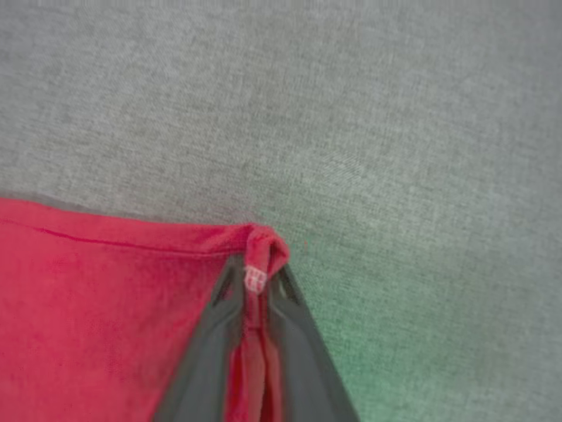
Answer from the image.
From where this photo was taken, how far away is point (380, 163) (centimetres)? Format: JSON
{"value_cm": 12.4}
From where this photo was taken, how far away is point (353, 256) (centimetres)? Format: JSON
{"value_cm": 11.8}
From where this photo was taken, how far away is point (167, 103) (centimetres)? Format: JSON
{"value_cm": 11.1}
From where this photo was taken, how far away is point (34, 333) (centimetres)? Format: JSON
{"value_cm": 8.8}
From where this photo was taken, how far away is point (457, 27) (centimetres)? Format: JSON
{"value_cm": 14.2}
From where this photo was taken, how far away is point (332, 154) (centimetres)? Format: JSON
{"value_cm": 12.1}
